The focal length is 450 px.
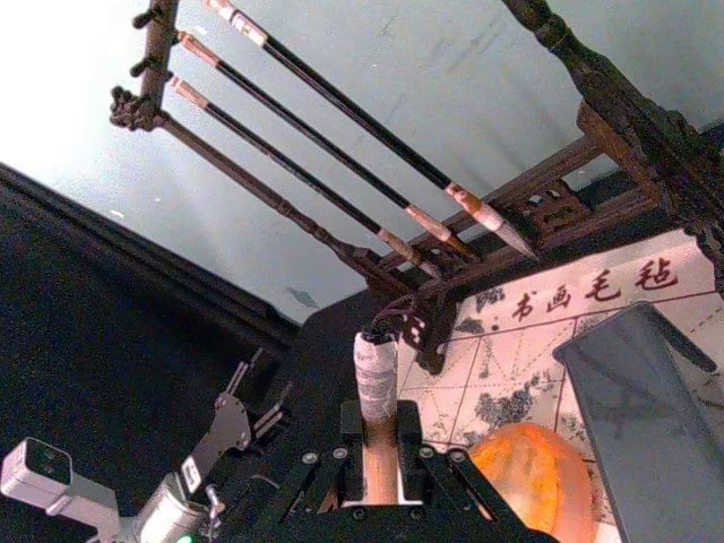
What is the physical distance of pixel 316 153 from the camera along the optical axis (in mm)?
500

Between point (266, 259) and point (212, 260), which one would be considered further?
point (212, 260)

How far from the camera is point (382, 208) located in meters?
0.535

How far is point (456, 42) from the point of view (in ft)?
1.096

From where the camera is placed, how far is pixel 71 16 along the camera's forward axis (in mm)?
474

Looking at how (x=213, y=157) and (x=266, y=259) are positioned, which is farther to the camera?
(x=266, y=259)

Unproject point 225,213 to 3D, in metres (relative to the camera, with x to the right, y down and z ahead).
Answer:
(-0.215, -0.095, 0.716)

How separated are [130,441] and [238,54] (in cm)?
76.3

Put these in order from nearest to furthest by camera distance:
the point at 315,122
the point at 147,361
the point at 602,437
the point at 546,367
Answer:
the point at 602,437 < the point at 546,367 < the point at 315,122 < the point at 147,361

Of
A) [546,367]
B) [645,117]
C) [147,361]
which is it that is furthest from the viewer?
[147,361]

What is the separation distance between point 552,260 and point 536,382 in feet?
0.360

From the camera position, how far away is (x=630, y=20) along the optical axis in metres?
0.277

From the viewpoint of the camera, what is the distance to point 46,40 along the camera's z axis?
0.521 m

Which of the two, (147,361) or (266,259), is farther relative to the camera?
(147,361)

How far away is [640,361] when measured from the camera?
18.4 centimetres

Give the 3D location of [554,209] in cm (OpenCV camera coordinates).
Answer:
(12.1, -3.8, 27.4)

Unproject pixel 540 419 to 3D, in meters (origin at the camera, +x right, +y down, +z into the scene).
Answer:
(0.119, 0.097, 0.291)

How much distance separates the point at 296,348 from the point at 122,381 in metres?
0.347

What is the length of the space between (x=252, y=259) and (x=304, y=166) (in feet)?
1.131

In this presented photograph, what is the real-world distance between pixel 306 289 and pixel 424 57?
561 mm

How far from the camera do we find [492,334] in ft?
1.257

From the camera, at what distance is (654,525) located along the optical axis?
0.482 feet

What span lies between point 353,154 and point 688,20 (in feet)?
0.969
